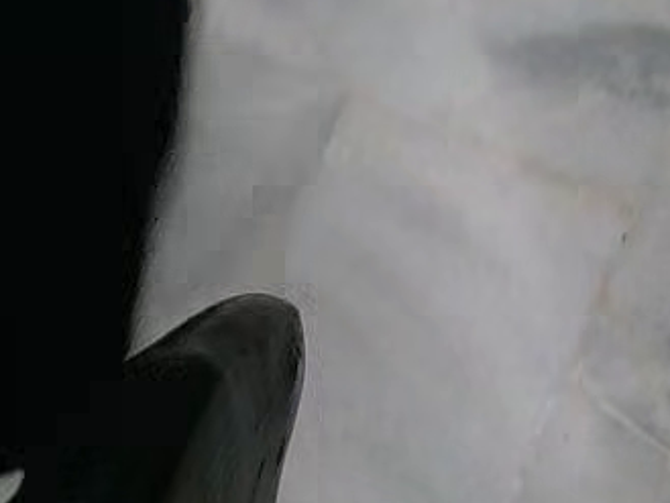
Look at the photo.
The camera sees the point at (422, 29) at a depth of 74.3 centimeters.
Measured point to point, the point at (483, 290) and the point at (359, 322) are 10.7 centimeters apart.
The vector from the point at (520, 176) to the point at (605, 306) has a length of 13.3 centimeters.
The actual distance between the point at (339, 314) and the point at (522, 88) is close to 25.7 centimeters.
In camera coordinates, the point at (339, 314) has a depth of 68.0 centimeters.
